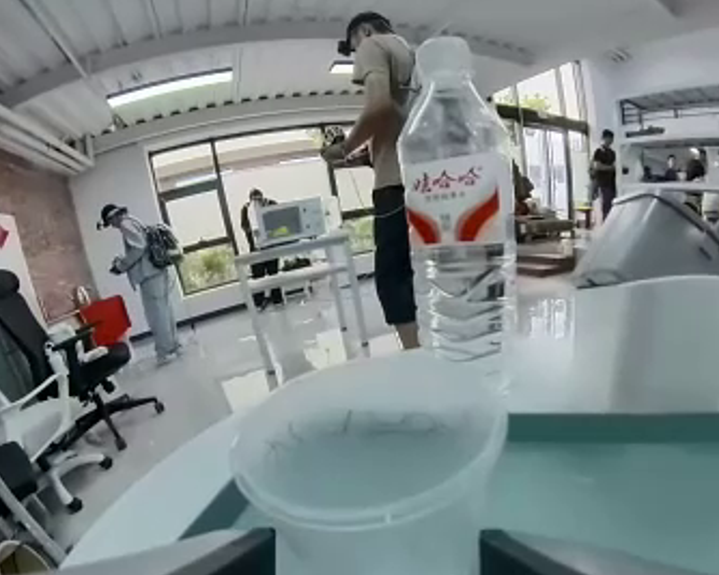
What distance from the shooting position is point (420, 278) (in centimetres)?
19.4

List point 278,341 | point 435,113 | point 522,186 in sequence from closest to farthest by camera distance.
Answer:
point 435,113, point 278,341, point 522,186

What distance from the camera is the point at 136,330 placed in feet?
13.606

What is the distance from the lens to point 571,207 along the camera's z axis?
6118 mm

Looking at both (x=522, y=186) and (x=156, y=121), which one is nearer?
(x=156, y=121)

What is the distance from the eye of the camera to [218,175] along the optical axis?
15.135 ft

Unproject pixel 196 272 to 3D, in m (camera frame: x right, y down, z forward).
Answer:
(-2.414, -0.300, 4.663)

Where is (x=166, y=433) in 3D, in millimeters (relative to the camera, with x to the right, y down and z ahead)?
(-1052, 734, 1469)

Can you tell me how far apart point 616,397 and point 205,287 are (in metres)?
5.195

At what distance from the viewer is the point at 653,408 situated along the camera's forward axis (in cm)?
13.7

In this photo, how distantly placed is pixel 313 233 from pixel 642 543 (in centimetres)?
216.3

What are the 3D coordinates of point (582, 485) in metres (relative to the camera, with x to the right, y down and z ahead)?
(0.107, 0.088, 0.114)

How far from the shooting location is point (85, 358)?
1.446 m

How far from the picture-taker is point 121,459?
1.266 m

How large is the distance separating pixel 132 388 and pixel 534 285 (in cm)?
398.3

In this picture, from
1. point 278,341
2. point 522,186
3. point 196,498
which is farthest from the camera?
point 522,186

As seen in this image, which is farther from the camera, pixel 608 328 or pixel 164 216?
pixel 164 216

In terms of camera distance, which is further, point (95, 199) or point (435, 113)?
point (95, 199)

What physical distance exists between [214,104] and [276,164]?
3.982 ft

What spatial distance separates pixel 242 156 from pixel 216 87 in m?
1.111

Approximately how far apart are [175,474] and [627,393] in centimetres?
28.1

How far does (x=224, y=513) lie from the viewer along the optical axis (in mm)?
125

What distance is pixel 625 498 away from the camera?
10.0 cm
